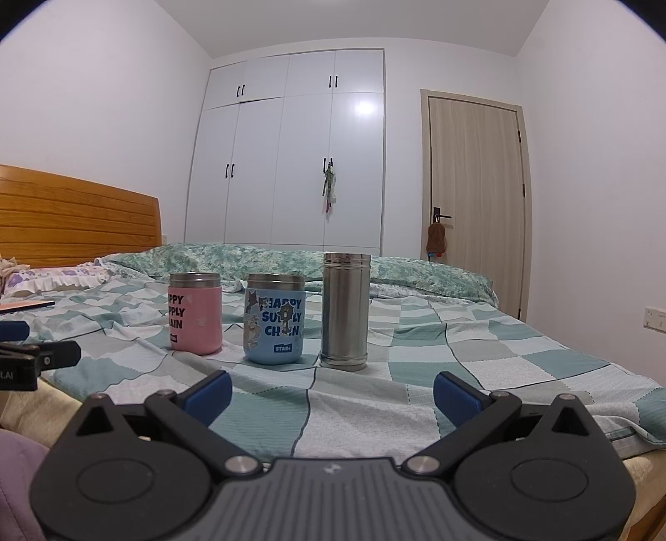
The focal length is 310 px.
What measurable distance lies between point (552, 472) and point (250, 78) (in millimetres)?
3185

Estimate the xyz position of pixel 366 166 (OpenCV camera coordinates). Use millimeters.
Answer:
(237, -1034, 2234)

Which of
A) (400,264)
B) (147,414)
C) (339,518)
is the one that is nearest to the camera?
(339,518)

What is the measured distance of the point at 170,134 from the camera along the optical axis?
205.5 cm

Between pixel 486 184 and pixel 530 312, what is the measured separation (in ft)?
3.54

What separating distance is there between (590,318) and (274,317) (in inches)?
71.61

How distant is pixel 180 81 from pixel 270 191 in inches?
55.02

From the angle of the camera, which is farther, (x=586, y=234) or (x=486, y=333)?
(x=586, y=234)

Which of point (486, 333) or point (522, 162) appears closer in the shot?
point (486, 333)

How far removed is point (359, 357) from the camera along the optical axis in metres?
0.39

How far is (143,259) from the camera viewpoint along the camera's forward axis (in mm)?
1316

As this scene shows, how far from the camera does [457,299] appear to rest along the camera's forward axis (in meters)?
1.06

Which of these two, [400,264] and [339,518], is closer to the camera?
[339,518]

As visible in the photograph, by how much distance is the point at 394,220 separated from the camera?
2.25 m

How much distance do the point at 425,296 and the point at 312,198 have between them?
1.55m

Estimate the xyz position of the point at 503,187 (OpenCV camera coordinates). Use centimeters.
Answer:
(133.8, -89.3, 209.2)

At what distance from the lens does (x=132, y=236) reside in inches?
69.24

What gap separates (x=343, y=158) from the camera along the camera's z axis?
225.1 centimetres

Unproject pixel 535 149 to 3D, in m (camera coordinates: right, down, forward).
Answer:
(1.632, -1.228, 1.911)

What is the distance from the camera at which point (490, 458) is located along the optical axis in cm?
5.4

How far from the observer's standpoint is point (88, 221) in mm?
1346

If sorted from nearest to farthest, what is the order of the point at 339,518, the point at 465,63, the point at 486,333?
the point at 339,518 < the point at 486,333 < the point at 465,63

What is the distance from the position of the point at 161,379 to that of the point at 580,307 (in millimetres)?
2037
